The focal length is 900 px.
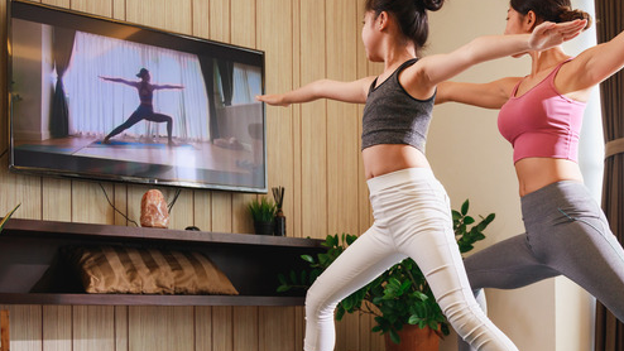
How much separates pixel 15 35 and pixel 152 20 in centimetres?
74

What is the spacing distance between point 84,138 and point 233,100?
823 millimetres

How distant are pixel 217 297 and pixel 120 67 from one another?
3.60 ft

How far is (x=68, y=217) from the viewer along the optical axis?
12.8ft

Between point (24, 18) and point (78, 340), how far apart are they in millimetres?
1360

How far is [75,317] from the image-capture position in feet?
12.8

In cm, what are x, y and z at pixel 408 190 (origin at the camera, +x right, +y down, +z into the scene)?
(25, 4, 231)

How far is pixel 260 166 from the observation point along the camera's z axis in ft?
14.6

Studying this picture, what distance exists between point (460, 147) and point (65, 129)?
1999mm

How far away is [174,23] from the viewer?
4.35m

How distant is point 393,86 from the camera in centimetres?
237

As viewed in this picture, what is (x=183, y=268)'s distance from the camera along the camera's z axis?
3935 mm

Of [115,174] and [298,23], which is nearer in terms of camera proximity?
[115,174]

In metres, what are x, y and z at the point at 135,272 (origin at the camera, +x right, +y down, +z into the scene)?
(-0.73, 0.40, 3.78)

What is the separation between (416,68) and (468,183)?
240 cm

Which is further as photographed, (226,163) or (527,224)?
(226,163)

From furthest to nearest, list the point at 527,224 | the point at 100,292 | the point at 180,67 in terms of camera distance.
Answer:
1. the point at 180,67
2. the point at 100,292
3. the point at 527,224

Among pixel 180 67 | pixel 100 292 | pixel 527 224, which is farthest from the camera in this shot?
pixel 180 67

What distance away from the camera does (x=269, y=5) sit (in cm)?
475

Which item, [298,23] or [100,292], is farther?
[298,23]

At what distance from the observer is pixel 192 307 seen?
4275 millimetres

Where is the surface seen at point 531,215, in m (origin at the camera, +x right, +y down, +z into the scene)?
(0.61, 0.11, 2.46)

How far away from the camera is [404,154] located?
2.35 meters
